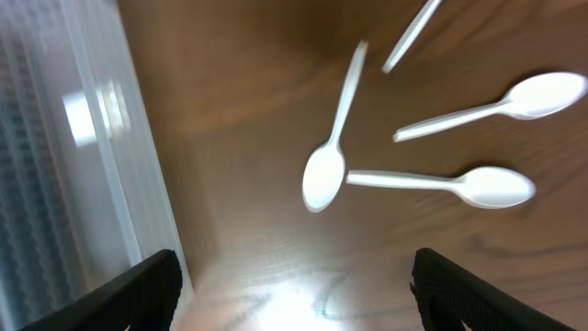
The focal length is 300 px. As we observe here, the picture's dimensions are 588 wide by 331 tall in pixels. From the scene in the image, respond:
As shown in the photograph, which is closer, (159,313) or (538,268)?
(159,313)

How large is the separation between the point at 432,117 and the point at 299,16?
0.166 m

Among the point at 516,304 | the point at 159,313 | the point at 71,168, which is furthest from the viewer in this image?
the point at 71,168

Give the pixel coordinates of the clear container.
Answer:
[65,165]

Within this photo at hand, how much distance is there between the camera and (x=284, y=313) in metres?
0.307

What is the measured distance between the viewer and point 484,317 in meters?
0.061

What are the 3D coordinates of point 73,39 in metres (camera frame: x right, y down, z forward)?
(-0.233, -0.132, 0.314)

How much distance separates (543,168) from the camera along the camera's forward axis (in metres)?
0.286

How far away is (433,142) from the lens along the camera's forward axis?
0.961ft

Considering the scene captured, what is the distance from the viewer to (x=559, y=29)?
0.282m

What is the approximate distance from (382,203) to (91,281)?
12.42 inches

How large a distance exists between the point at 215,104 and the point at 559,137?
1.112 feet

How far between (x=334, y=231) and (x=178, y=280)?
22.3 cm

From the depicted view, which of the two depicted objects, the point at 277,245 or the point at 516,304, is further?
the point at 277,245

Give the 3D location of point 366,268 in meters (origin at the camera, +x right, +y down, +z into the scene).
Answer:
(0.076, 0.105, 0.300)

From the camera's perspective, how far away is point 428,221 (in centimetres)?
29.5

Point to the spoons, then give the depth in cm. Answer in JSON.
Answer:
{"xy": [331, 148], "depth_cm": 29.7}

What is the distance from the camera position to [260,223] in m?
0.307

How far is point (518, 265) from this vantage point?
28.9 cm
